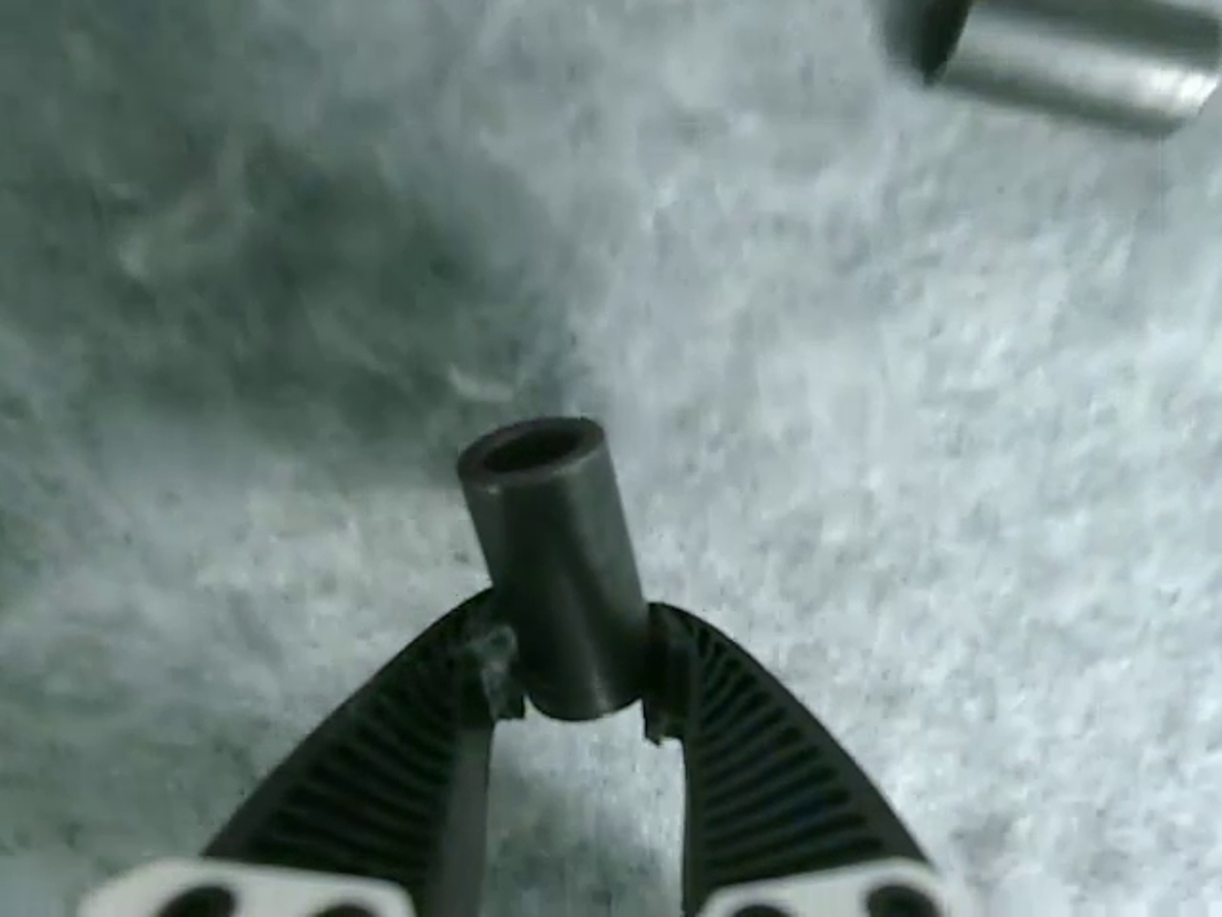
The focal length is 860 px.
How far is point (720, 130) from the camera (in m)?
0.132
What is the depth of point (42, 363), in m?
0.144
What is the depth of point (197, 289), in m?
0.140
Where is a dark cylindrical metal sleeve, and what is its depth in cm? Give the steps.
Pixel: (552, 547)
Edges: (523, 421), (598, 717)
Span in the image = √((598 − 523)² + (717 − 421)²) = 305 px
Real span ≈ 4.1 cm
Depth = focal length × real span ÷ span in the image = 860 × 4.1 ÷ 305 = 11.6 cm
